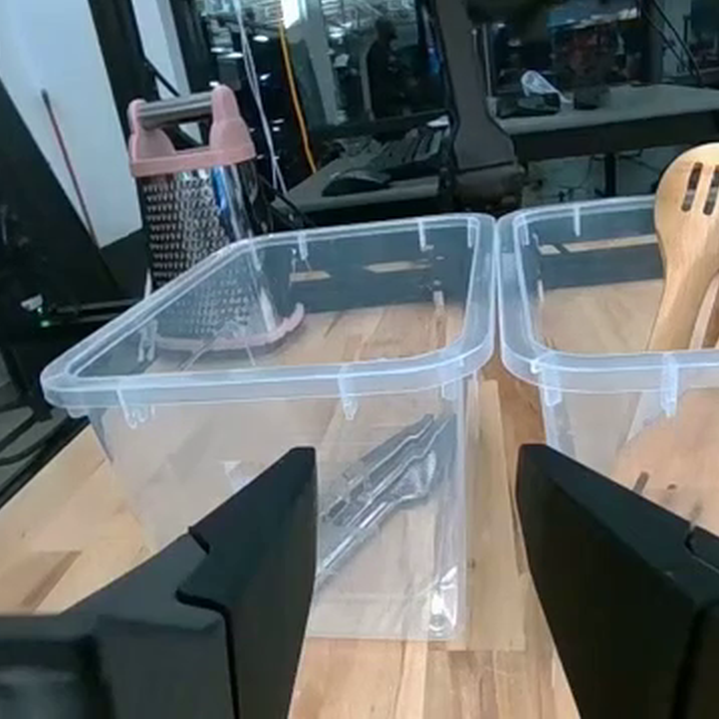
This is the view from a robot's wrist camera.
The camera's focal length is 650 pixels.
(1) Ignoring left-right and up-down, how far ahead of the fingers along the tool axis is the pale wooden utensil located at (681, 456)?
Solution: 8.5 cm
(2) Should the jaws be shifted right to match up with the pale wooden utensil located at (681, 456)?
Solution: yes
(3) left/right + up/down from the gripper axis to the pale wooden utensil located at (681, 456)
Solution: right: 9.1 cm, then down: 4.5 cm
